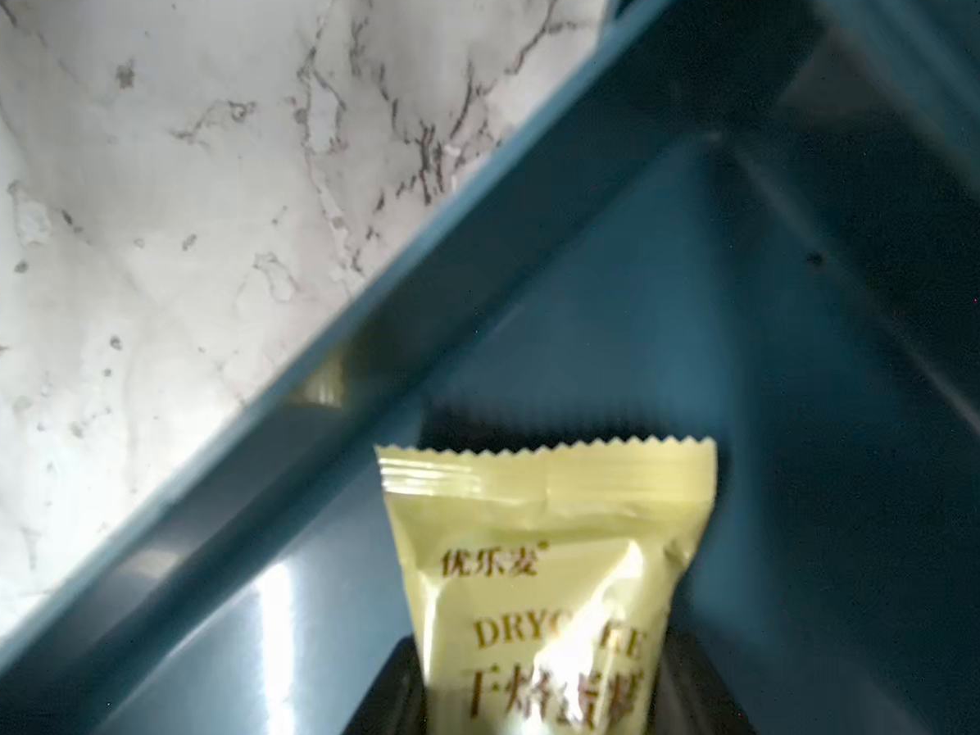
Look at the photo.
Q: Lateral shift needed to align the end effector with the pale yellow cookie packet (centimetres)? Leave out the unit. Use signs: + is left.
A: -0.2
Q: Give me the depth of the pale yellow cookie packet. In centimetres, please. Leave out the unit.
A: 8.4
